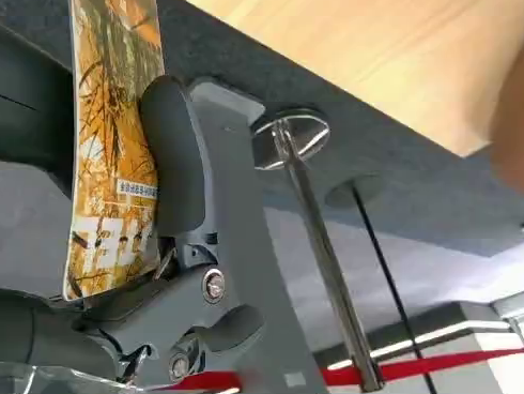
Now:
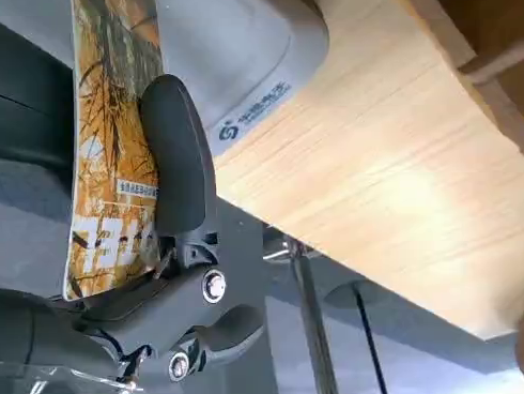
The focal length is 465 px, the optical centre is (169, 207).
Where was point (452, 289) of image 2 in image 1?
[417, 93]
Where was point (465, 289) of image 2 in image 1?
[430, 91]
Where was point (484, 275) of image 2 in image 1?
[445, 69]
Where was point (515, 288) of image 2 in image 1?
[479, 83]
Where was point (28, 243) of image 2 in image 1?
[22, 188]
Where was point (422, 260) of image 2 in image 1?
[380, 56]
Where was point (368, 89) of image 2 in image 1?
out of view
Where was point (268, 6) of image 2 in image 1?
out of view
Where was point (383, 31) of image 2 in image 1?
out of view
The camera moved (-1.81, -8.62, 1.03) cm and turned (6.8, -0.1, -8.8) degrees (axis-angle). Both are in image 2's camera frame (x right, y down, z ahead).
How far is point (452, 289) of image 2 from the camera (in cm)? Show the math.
Same point in image 1: (417, 93)
Lens distortion: small
Corrected for the turn = (417, 93) rotated by (-6.8, 0.1, 8.8) degrees = (424, 188)
Shift in y = 188 - 289 = -101 px
Pixels from centre = 188 - 207 = -19 px
Depth = (focal length · move down - pixels from centre · move ahead) / shift = (465 · (-8.62) - (-19) · 1.03) / (-101) = (-4008.3 - (-19.57)) / (-101) = -3988.73 / (-101) = 39.5 cm
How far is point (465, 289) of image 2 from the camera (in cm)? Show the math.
Same point in image 1: (430, 91)
Lens distortion: small
Corrected for the turn = (430, 91) rotated by (-6.8, 0.1, 8.8) degrees = (437, 188)
Shift in y = 188 - 289 = -101 px
Pixels from centre = 188 - 207 = -19 px
Depth = (focal length · move down - pixels from centre · move ahead) / shift = (465 · (-8.62) - (-19) · 1.03) / (-101) = (-4008.3 - (-19.57)) / (-101) = -3988.73 / (-101) = 39.5 cm
